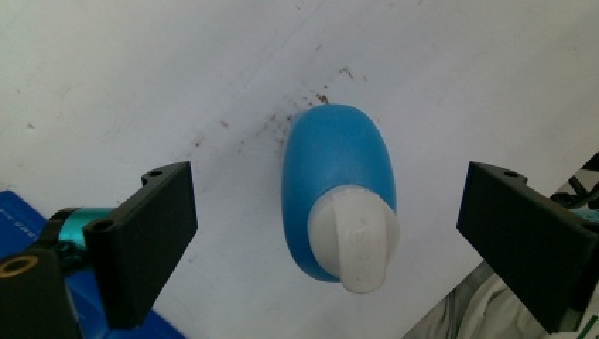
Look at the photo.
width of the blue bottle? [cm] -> 4.8
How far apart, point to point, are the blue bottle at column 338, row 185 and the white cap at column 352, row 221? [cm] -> 2.1
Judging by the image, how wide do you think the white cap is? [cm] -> 3.1
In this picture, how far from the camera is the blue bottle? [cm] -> 11.7
